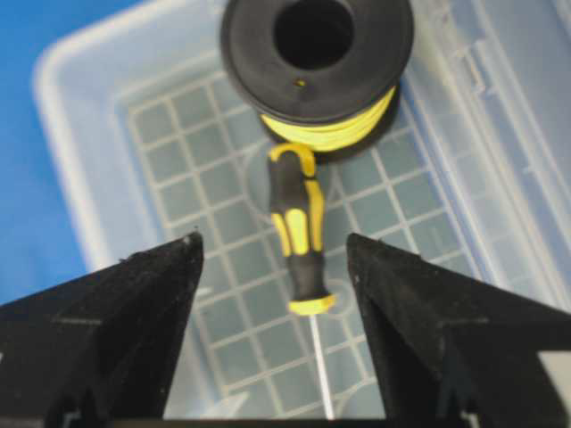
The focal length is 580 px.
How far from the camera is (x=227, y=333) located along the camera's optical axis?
0.34 m

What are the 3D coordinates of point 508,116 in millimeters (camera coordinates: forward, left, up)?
(313, -123, 57)

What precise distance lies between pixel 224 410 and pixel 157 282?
0.24m

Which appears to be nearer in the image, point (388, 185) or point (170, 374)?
point (170, 374)

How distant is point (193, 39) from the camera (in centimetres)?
33.7

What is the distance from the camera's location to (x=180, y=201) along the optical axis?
34.2 cm

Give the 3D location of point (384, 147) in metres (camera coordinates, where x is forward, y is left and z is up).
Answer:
(0.326, -0.057, 0.042)

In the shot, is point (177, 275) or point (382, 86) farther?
point (382, 86)

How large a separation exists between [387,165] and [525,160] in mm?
73

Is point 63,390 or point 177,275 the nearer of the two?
point 63,390

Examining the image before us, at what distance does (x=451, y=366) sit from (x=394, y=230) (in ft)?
0.80

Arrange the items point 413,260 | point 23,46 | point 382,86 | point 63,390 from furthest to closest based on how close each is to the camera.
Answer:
point 23,46 → point 382,86 → point 413,260 → point 63,390

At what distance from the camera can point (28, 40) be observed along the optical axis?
1.192 ft

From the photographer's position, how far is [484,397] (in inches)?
3.03

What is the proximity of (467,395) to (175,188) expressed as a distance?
284mm

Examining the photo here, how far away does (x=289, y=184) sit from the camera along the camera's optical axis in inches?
12.23

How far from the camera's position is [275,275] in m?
0.33

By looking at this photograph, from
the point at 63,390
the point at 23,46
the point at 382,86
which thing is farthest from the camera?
the point at 23,46

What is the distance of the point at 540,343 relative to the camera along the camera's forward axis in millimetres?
81

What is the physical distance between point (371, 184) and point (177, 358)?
213 mm

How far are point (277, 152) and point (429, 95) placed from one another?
90mm

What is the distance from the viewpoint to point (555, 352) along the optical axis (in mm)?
79

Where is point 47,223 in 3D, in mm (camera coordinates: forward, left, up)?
(352, 142, -1)
